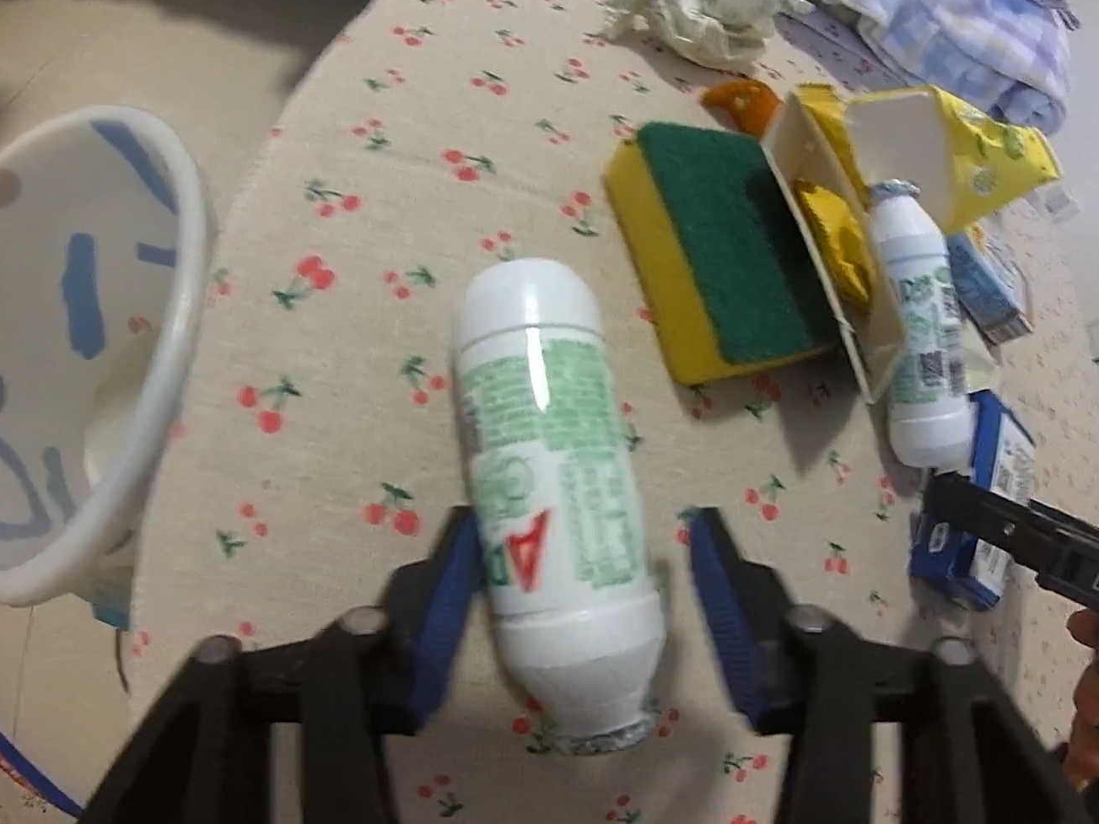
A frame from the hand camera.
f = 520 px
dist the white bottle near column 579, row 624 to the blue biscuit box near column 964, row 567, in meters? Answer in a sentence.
The estimated distance from the blue biscuit box near column 964, row 567 to the white bottle near column 579, row 624 is 0.174 m.
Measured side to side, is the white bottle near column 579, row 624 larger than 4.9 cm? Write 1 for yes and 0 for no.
0
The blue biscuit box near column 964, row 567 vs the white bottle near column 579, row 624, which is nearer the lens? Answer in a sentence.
When the blue biscuit box near column 964, row 567 and the white bottle near column 579, row 624 are compared by distance to the camera, the closer is the white bottle.
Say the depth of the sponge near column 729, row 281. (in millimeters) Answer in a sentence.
The sponge near column 729, row 281 is at a depth of 146 mm.
